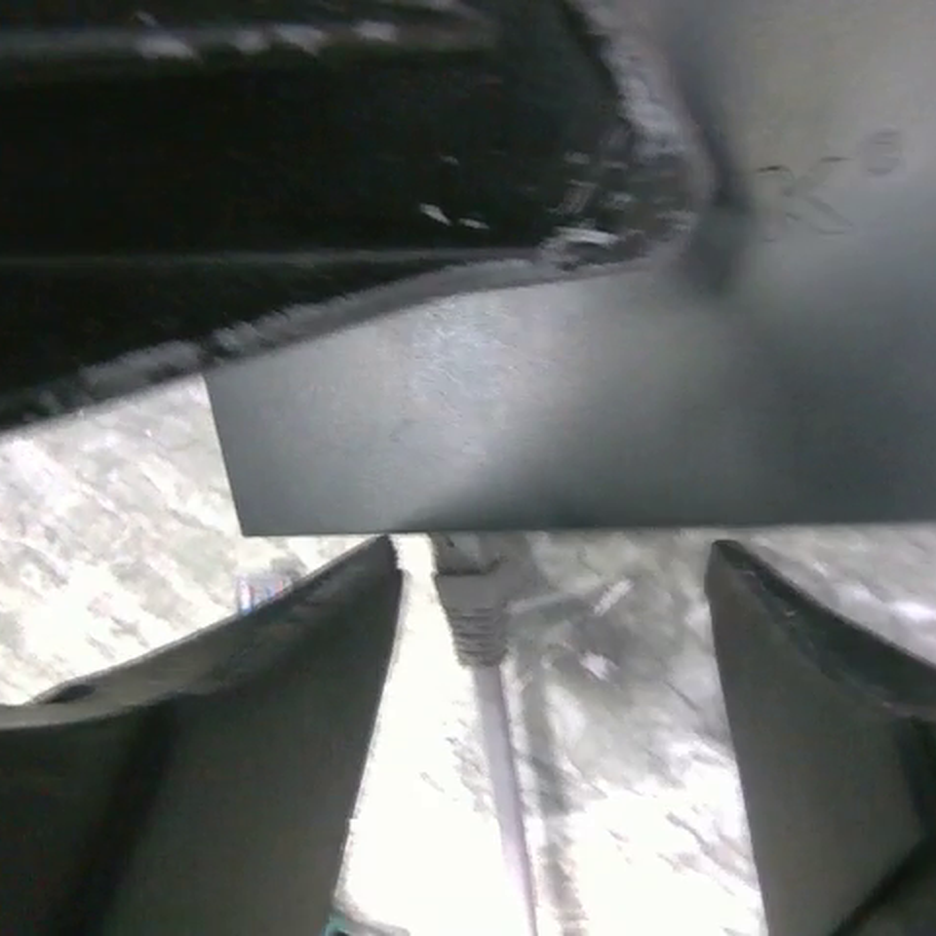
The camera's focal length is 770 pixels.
Prompt: From this vantage point, how far off is the pale plug at (468, 585)? (in metres)
Response: 0.156 metres

Prompt: Is the pale plug at (468, 585) sitting left or right of the fingertips?
Response: left

